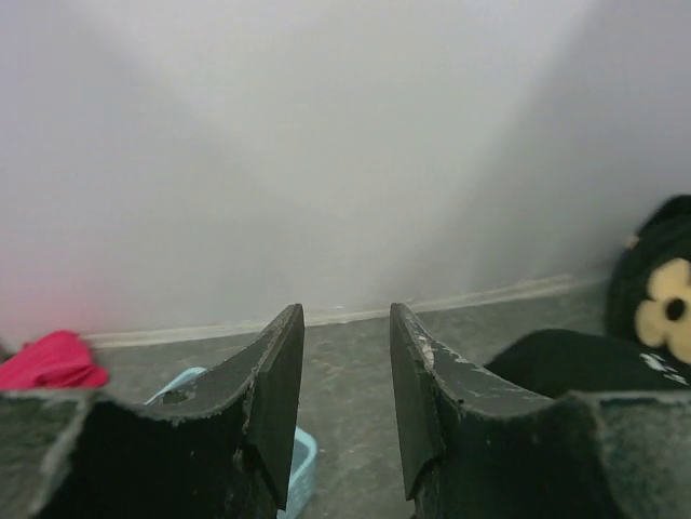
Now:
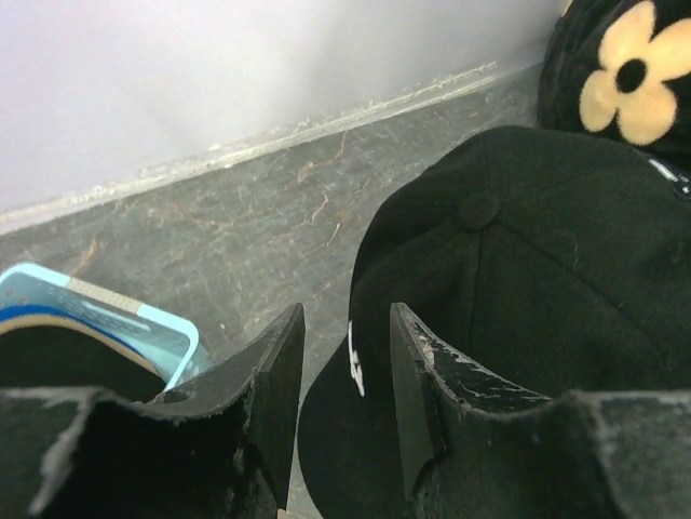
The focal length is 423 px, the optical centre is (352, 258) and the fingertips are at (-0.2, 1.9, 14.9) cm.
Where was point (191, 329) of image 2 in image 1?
[312, 443]
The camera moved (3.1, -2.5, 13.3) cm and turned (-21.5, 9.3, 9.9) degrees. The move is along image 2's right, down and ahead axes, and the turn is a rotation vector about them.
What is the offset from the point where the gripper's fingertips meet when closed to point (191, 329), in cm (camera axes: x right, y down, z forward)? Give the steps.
Match in image 1: (312, 443)
Lens distortion: small
Without the rotation = (312, 443) rotated by (21.5, -9.3, -9.9) degrees = (265, 286)
Parallax in x = 265 - 191 = 74 px
Pixels from centre = 265 - 352 = -87 px
Depth = (focal length * move right - pixels from centre * move ahead) / parallax = (423 * 3.1 - (-87) * 13.3) / 74 = (1311.3 - (-1157.1)) / 74 = 2468.4 / 74 = 33.4 cm
Right of the camera = (x - centre x) * depth / focal length = (191 - 352) * 33.4 / 423 = -12.7 cm
Down from the camera = (y - centre y) * depth / focal length = (329 - 258) * 33.4 / 423 = 5.6 cm
Offset = (right, down, depth) - fingertips = (-12.7, 5.6, 33.4) - (-0.2, 1.9, 14.9) = (-12.5, 3.7, 18.5) cm
Would the fingertips close on that exact spot? no
